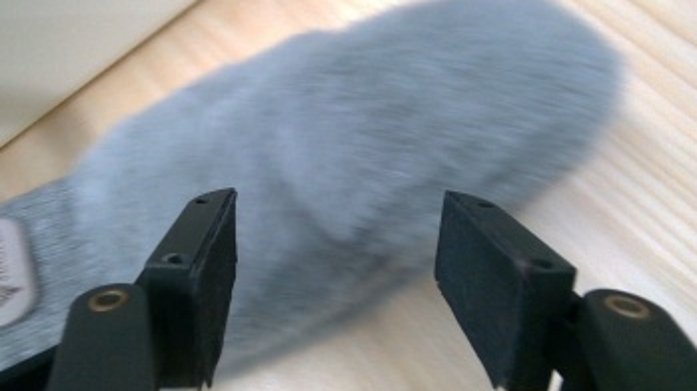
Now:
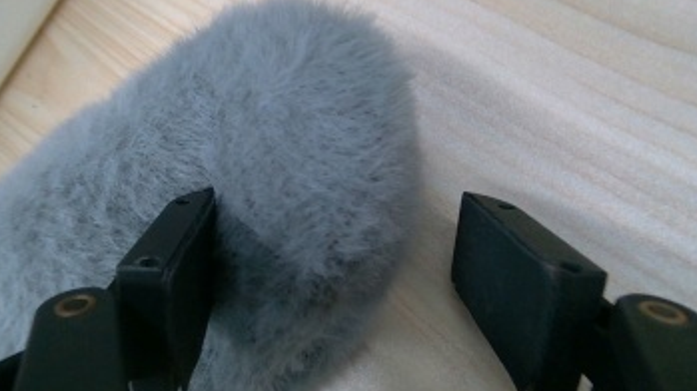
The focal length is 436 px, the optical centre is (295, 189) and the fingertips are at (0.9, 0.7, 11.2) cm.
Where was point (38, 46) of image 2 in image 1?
out of view
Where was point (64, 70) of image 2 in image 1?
[254, 7]
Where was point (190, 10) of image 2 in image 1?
out of view
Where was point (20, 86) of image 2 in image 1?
[210, 9]
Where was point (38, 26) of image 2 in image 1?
out of view
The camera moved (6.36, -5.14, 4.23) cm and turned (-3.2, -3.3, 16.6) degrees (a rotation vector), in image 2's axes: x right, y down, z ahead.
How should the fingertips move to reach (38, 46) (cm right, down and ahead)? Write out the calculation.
Match in image 1: out of view, so can't triangulate
Depth by eye ≈ 19.1 cm
Right of the camera = (x - centre x) × depth / focal length = (38 - 295) × 19.1 / 436 = -11.3 cm
Down from the camera = (y - centre y) × depth / focal length = (46 - 189) × 19.1 / 436 = -6.3 cm
Offset = (right, down, depth) - fingertips = (-11.3, -6.3, 19.1) - (0.9, 0.7, 11.2) = (-12.2, -7.0, 7.9) cm
Would the fingertips close on that exact spot? no
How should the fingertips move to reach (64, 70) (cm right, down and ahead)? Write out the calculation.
Match in image 1: (254, 7)
Lens distortion: small
Corrected for the turn = (254, 7) rotated by (3.2, 3.3, -16.6) degrees = (224, -4)
Parallax in x = 224 - 64 = 160 px
Pixels from centre = 224 - 295 = -71 px
Depth = (focal length × move right - pixels from centre × move ahead) / parallax = (436 × 6.36 - (-71) × 4.23) / 160 = (2772.96 - (-300.33)) / 160 = 3073.29 / 160 = 19.2 cm
Right of the camera = (x - centre x) × depth / focal length = (64 - 295) × 19.2 / 436 = -10.2 cm
Down from the camera = (y - centre y) × depth / focal length = (70 - 189) × 19.2 / 436 = -5.2 cm
Offset = (right, down, depth) - fingertips = (-10.2, -5.2, 19.2) - (0.9, 0.7, 11.2) = (-11.1, -5.9, 8.0) cm
Would the fingertips close on that exact spot? no
